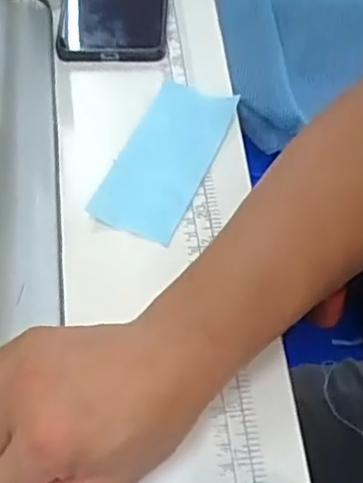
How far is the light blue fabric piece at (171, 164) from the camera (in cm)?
40.3
